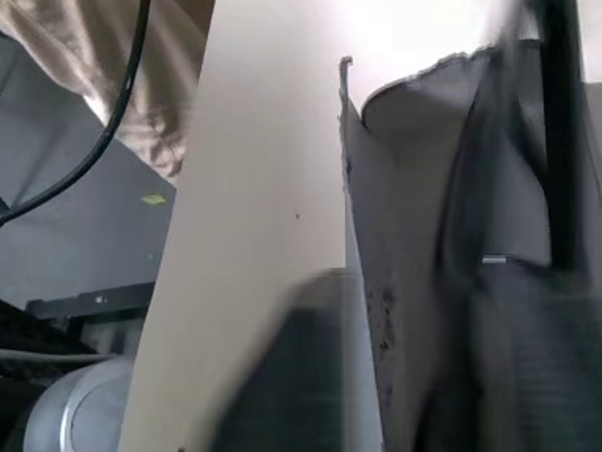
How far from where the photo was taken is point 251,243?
0.605 ft

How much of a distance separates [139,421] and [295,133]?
9.7cm

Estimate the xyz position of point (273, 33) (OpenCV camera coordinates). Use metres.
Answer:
(-0.009, -0.070, 0.229)

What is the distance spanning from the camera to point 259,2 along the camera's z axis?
0.799ft

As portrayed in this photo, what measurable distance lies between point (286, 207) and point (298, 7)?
8.7 cm

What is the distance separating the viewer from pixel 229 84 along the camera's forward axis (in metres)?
0.228

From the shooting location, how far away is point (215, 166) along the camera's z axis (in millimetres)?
210

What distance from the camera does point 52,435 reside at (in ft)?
1.100

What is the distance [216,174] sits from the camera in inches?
8.19

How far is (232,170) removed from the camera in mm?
205

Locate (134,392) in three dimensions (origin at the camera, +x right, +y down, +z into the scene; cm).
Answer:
(-4.7, 4.8, 17.9)

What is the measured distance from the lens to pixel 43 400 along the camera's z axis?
0.357m

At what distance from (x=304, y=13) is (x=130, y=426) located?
0.495ft

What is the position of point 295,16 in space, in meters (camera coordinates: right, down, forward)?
(-0.001, -0.076, 0.228)

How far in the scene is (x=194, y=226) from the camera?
201 mm
